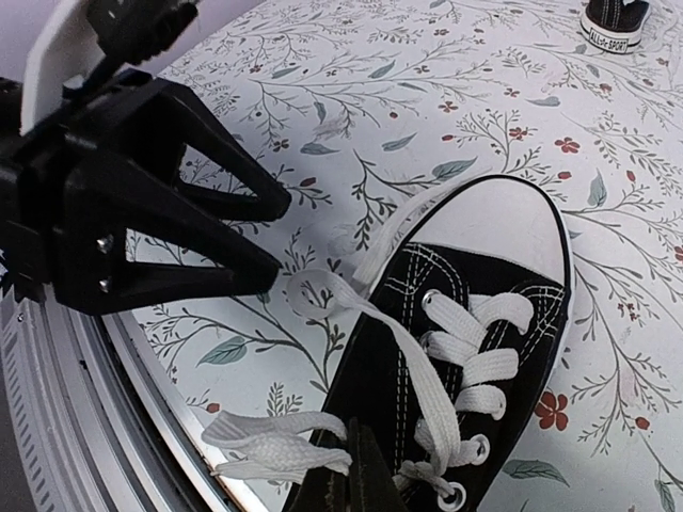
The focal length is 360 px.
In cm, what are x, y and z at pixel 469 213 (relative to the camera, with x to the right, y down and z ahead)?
(5.5, -1.7, 15.1)

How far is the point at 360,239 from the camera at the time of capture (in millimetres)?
209

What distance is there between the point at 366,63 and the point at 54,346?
37.9cm

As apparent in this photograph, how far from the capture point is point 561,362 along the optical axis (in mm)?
143

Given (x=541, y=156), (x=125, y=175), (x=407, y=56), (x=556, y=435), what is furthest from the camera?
(x=407, y=56)

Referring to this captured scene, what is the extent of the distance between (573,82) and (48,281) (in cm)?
35.6

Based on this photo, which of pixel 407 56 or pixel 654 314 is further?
pixel 407 56

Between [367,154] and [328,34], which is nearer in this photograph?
[367,154]

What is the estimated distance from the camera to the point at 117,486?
0.16 meters

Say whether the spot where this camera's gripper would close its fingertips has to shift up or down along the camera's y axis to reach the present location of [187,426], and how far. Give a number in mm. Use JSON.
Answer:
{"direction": "down", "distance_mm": 43}

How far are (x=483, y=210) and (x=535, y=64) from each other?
8.27 inches

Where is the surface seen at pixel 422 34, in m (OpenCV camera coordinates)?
(0.081, -0.225, 0.322)

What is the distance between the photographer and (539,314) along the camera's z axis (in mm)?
121

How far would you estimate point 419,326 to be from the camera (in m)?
0.14

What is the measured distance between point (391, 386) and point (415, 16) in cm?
39.7

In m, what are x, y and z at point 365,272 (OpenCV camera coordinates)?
(0.010, 0.009, 0.169)

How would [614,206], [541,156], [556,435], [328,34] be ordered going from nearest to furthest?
[556,435], [614,206], [541,156], [328,34]

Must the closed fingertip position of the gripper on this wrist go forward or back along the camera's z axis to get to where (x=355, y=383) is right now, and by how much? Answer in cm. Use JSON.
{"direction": "forward", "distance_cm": 4.4}

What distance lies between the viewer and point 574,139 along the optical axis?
0.20 meters

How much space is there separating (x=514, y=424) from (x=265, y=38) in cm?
49.3

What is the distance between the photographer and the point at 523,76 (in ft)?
0.82

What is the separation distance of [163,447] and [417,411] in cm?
15.3

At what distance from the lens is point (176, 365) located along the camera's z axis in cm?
19.6

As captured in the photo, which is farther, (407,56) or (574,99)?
(407,56)

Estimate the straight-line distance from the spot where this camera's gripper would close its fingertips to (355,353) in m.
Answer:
0.05

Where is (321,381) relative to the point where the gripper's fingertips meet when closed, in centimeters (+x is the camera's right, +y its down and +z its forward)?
(-1.2, 1.0, 7.8)

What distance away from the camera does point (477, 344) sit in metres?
0.12
